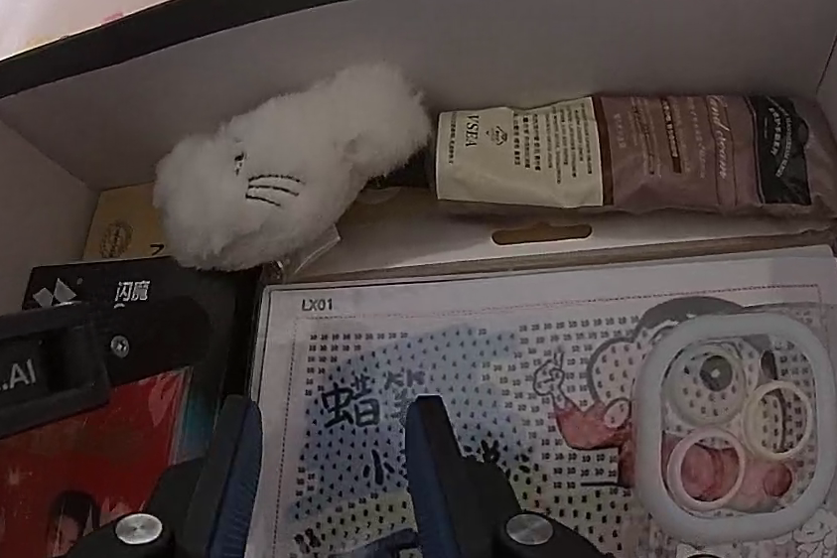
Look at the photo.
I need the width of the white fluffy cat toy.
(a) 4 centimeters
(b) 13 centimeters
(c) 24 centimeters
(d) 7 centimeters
a
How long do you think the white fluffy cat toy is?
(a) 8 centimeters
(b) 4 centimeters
a
